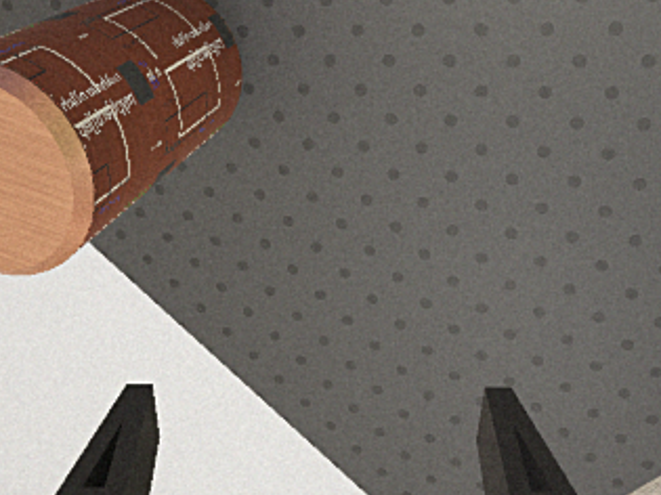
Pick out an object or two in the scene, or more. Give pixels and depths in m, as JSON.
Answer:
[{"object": "can", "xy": [61, 124], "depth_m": 0.234}]

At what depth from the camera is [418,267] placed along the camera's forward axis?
0.36 meters

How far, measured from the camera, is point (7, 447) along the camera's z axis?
18.73 inches

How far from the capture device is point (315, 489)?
1.407 ft

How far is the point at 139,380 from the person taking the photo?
0.43 metres

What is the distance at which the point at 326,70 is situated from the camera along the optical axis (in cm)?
33.3

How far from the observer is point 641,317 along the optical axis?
1.128ft

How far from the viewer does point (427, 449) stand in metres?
0.40

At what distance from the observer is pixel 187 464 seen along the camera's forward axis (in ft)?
1.46

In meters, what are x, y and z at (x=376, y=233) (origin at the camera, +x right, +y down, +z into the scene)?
(0.019, -0.006, 0.359)
